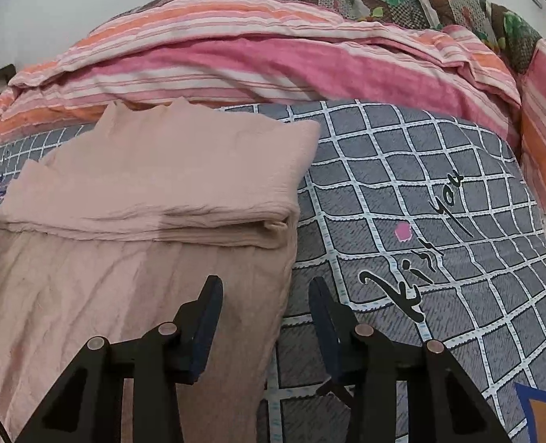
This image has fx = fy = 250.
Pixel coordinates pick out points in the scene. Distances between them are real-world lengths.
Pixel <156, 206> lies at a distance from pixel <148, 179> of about 5.6 centimeters.
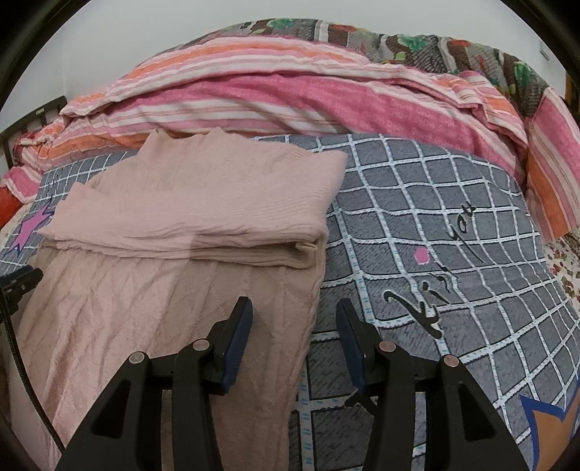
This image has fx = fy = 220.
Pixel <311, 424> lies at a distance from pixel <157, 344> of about 9.7 centimeters.
